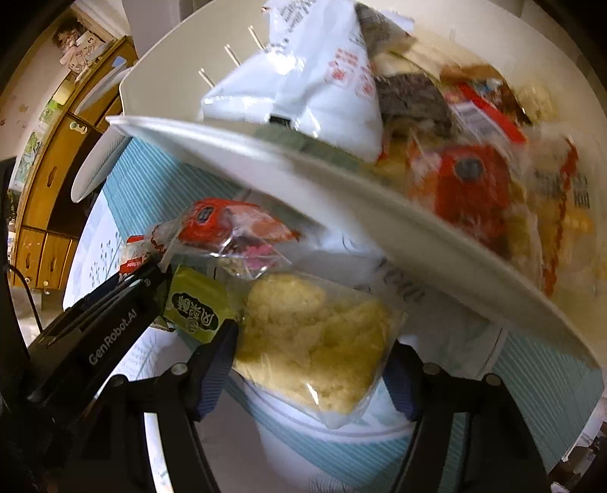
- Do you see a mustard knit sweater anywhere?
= no
- Is a red label visible?
= yes
- If I drew a straight line from the red-labelled bag at (x=474, y=182) to the spot at (x=347, y=415), how long would it be? I need it in centimetres. Just the number.
= 10.2
- Give a pixel on a white bin, and its distance along the optical axis in centimetres.
= (x=342, y=182), 4.7 centimetres
- does the spot at (x=425, y=102) exceed 20 centimetres in distance from the camera
= no
- Do you see a white bag anywhere?
= yes
